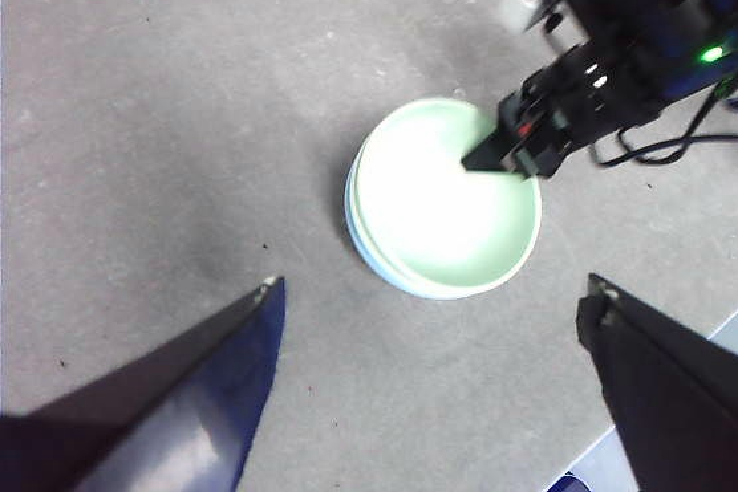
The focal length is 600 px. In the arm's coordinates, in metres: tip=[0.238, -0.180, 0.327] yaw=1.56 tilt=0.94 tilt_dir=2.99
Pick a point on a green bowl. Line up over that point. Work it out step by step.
Green bowl: at (455, 230)
Where the gripper would land: (343, 474)
Error right in the picture ≈ 0.072 m
Error up in the picture ≈ 0.168 m
Picture right, in the arm's axes = (cos(yaw), sin(yaw)) = (cos(1.56), sin(1.56)) = (0.011, 1.000)
Picture up, in the arm's axes = (-sin(yaw), cos(yaw)) = (-1.000, 0.011)
Move = error right * picture right + error up * picture up = 0.072 * (0.011, 1.000) + 0.168 * (-1.000, 0.011) = (-0.167, 0.074) m
New position = tip + move = (0.238, -0.180) + (-0.167, 0.074) = (0.071, -0.106) m
Distance to move = sqrt((-0.167)^2 + 0.074^2) = 0.183 m
Lined up already (within 0.02 m)? 0.183 >= 0.02, so no
